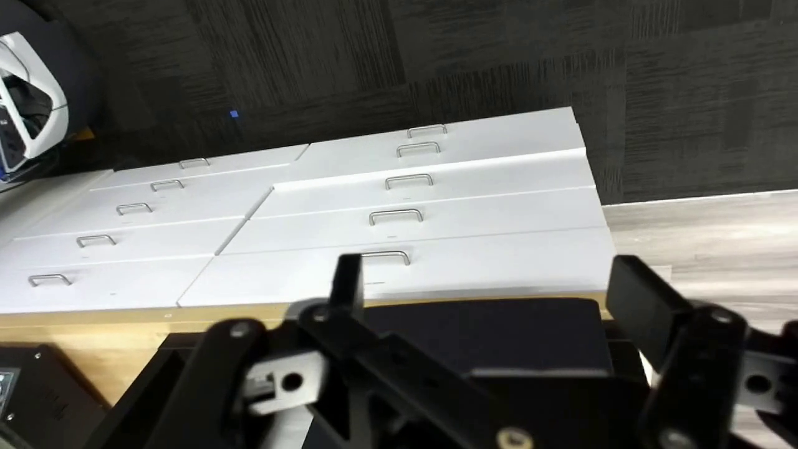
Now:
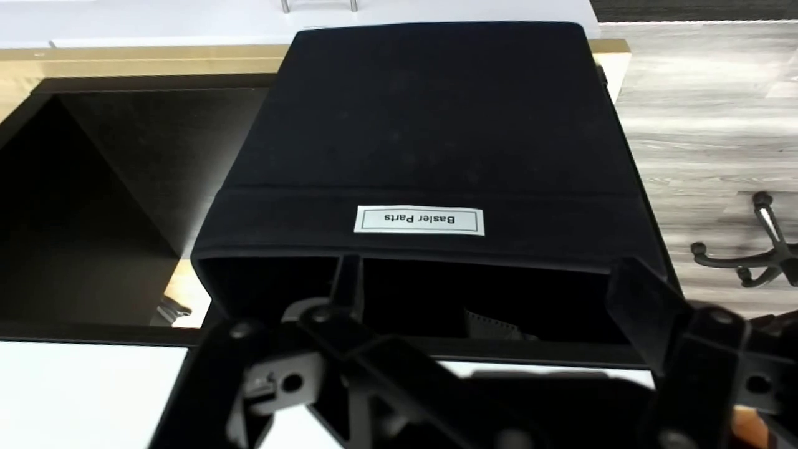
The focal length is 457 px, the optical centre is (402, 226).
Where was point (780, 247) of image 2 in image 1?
out of view
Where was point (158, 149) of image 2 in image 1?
hidden
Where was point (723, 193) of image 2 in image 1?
out of view
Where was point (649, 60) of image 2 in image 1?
[720, 228]
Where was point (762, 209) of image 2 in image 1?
out of view
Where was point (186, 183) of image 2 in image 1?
hidden
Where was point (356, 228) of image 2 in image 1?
out of view
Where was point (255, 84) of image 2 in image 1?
hidden
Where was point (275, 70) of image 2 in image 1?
hidden
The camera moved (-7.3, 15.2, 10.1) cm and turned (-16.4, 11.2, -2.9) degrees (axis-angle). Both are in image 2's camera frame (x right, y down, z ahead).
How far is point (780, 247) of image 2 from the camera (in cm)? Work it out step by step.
Same point in image 1: out of view, so can't triangulate
Depth ~ 197.0 cm
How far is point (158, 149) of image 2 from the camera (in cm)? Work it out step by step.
Same point in image 1: hidden, so can't triangulate
Depth ~ 69.4 cm
